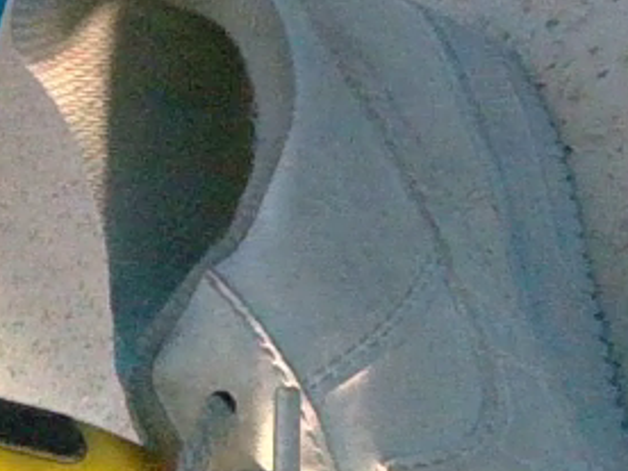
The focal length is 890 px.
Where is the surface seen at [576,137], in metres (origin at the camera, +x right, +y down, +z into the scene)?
(0.063, -0.023, 0.216)

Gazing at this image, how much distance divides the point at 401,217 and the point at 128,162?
71 millimetres

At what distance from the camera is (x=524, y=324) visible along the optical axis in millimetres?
166

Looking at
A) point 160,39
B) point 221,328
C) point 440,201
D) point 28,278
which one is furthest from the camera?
point 28,278

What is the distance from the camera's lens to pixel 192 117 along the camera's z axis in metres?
0.196

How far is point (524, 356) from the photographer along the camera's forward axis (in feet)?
0.519

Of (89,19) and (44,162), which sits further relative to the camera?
(44,162)

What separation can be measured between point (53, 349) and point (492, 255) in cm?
26.9

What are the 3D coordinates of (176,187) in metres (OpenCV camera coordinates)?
(-0.031, -0.011, 0.198)

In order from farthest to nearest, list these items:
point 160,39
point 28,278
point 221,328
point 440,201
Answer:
point 28,278 > point 160,39 > point 440,201 > point 221,328

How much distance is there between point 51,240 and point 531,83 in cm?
25.8

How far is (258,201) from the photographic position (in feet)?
0.468

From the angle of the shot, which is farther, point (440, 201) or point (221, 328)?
point (440, 201)

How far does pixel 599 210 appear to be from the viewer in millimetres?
208

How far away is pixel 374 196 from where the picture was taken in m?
0.152

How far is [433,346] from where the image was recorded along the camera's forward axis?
0.474 feet

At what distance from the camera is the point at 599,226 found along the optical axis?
208 mm

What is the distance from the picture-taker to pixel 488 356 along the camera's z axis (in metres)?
0.150

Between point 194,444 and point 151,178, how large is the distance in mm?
83

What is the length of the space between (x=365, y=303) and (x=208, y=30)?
0.251ft

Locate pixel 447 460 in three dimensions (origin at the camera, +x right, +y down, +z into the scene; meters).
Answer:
(0.020, 0.034, 0.137)

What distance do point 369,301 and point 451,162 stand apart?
0.139 ft

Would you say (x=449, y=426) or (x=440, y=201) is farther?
(x=440, y=201)
